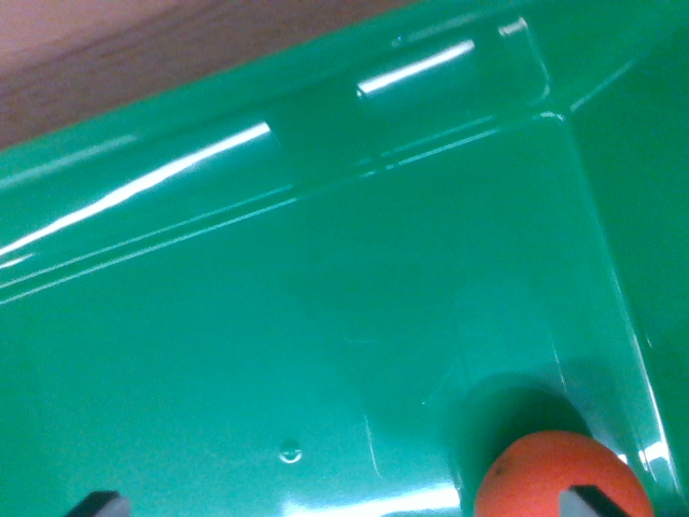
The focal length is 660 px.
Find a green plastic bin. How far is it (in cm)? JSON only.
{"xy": [323, 323], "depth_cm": 31.4}
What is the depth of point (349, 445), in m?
0.319
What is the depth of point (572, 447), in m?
0.276
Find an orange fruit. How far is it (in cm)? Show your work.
Position in the image: (544, 475)
Edges: (486, 473), (633, 473)
Apparent size = 633 − 486 = 147 px
True size ≈ 5.9 cm
Distance from the camera = focal length × true size / apparent size = 660 × 5.9 / 147 = 26.5 cm
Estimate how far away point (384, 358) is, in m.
0.315
